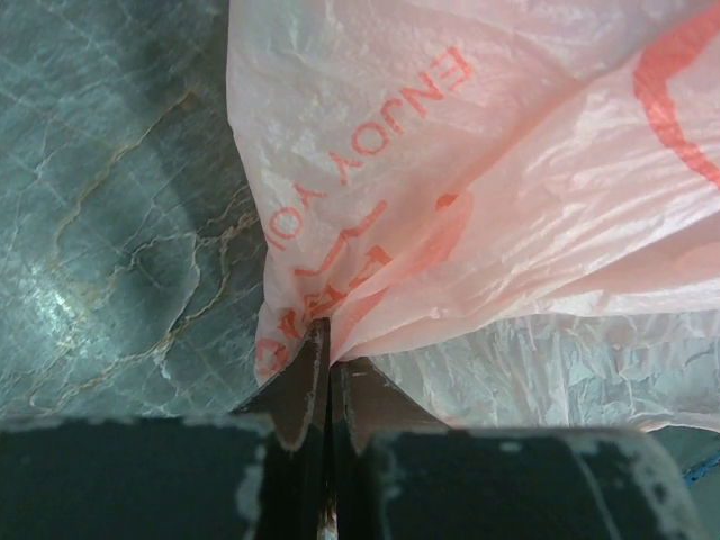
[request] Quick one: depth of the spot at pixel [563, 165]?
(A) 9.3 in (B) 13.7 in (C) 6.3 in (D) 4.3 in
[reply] (C)
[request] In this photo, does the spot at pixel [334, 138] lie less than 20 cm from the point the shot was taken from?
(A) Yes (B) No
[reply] (A)
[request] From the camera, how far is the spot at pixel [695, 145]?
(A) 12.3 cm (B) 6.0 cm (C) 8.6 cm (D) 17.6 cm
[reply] (D)
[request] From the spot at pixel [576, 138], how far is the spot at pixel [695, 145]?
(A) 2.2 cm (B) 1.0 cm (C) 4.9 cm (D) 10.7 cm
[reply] (C)
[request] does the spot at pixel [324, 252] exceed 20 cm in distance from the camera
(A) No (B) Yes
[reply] (A)
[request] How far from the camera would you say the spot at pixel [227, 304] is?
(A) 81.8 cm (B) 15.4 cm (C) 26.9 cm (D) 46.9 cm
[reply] (B)
